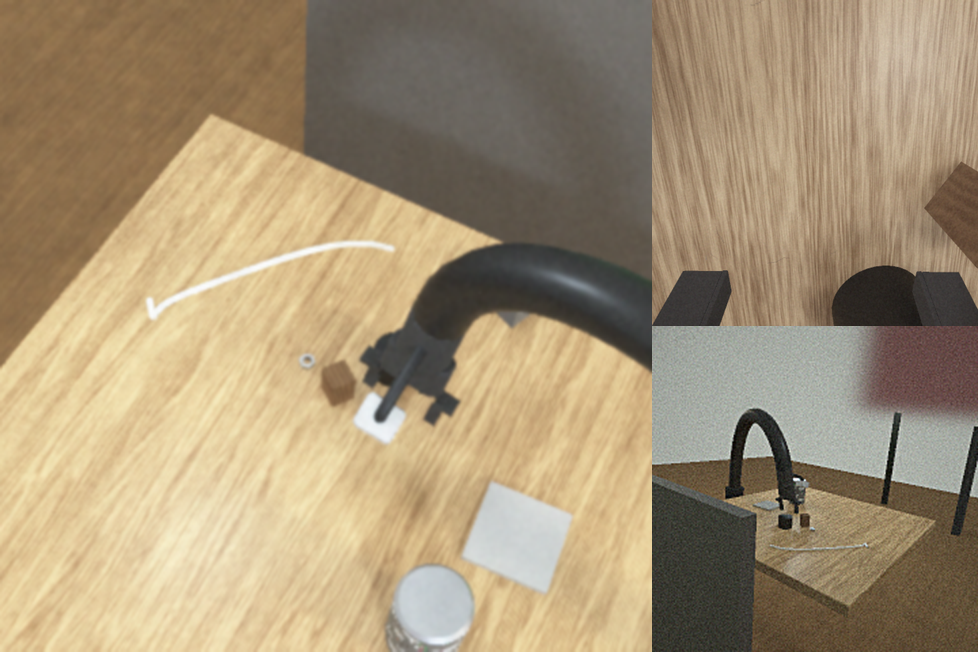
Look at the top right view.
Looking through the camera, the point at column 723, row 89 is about eleven centimetres away.
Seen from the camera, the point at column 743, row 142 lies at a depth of twelve centimetres.
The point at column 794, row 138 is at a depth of twelve centimetres.
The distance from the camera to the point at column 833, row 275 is fourteen centimetres.
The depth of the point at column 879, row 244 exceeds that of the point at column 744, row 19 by four centimetres.
